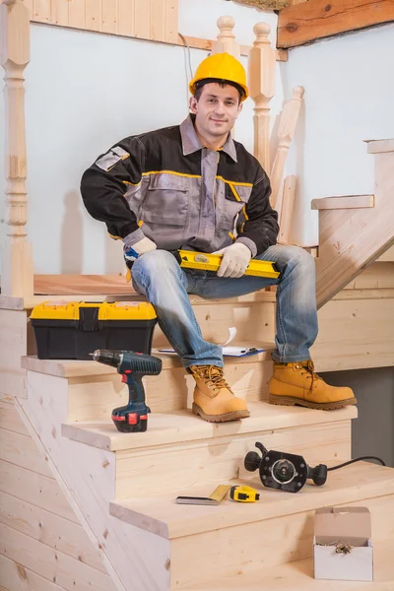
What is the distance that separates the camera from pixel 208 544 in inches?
87.7

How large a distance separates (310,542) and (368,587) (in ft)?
0.84

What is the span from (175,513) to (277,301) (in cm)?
93

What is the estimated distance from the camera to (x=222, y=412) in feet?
8.32

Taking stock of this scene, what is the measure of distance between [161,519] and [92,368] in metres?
0.52

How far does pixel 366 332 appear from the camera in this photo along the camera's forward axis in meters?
3.74

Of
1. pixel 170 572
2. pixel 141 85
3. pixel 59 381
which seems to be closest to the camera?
pixel 170 572

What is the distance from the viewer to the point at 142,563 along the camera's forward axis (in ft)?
7.35

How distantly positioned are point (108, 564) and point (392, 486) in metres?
0.85

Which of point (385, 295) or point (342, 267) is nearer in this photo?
point (342, 267)

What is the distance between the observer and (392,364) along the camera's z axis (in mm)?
3854

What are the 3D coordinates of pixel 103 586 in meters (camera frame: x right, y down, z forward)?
(-0.25, 0.77, 2.41)

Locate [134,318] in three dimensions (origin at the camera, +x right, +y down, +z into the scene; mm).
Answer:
(-177, 66, 2582)

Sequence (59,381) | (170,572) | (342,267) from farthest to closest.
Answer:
1. (342,267)
2. (59,381)
3. (170,572)

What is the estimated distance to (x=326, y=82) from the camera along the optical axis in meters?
4.02

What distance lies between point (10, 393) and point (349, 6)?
2.20 m

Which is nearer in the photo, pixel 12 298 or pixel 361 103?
pixel 12 298

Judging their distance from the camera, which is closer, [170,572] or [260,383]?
[170,572]

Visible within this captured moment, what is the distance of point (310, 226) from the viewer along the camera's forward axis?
410 cm

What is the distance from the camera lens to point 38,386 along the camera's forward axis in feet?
8.68

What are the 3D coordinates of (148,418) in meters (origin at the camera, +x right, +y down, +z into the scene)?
(-0.14, 0.35, 2.57)

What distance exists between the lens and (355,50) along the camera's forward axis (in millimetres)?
3871

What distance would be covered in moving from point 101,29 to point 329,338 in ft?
4.98
